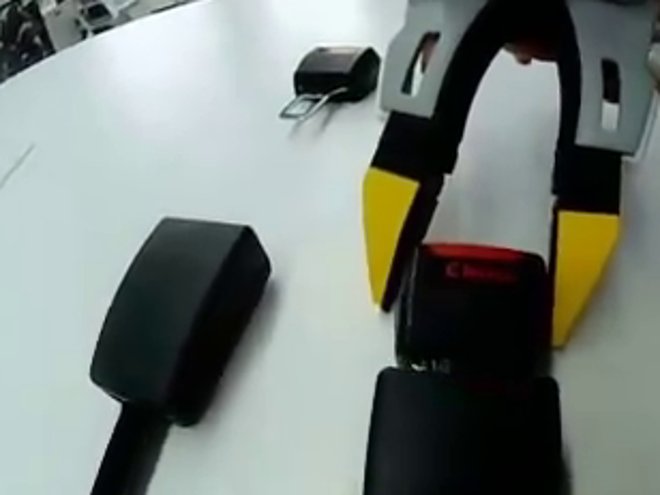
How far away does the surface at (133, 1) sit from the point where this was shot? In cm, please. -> 361.3 cm
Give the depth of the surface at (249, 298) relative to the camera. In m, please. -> 0.170 m
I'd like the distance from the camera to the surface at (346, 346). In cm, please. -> 15.7 cm
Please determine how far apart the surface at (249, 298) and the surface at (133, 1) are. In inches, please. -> 182.0 in
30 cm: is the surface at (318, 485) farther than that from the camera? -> nope
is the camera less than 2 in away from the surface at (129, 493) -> nope
